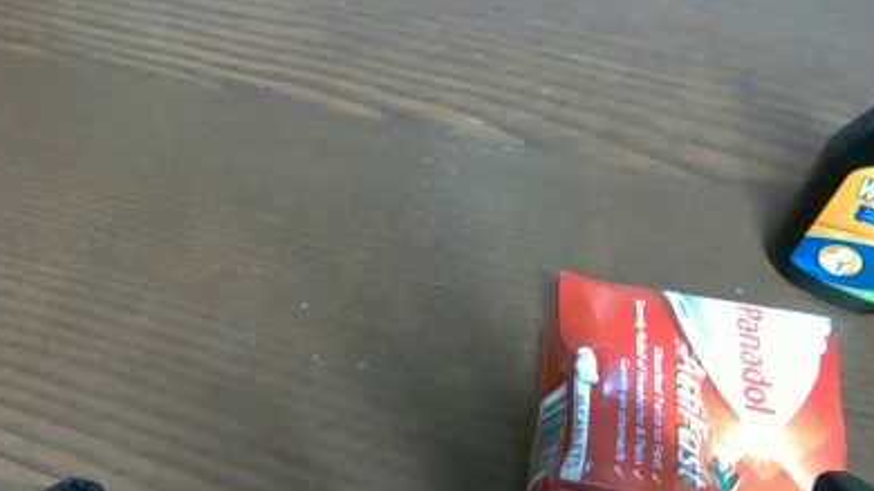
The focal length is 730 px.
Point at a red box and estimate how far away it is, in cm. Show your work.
Location: (691, 411)
Endpoints: (541, 398), (846, 450)
Size in the image = √((846 − 541)² + (450 − 398)²) = 309 px
Actual size ≈ 8.3 cm
Depth = focal length × actual size / size in the image = 730 × 8.3 / 309 = 19.6 cm
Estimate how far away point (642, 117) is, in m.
0.324
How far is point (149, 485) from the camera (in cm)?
21.3
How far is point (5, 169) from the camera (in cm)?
28.8
